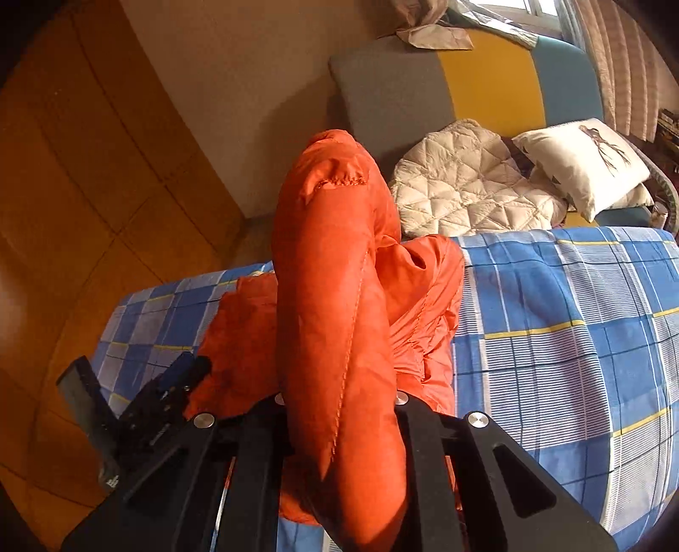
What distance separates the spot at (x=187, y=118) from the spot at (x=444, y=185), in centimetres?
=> 139.7 cm
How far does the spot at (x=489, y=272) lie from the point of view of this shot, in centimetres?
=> 33.9 cm
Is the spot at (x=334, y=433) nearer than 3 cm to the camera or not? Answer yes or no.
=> no
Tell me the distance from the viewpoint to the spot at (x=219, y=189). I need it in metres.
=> 1.403 m
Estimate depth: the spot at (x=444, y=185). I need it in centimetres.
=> 64.9 cm
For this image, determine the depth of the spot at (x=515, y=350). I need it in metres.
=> 0.264 m
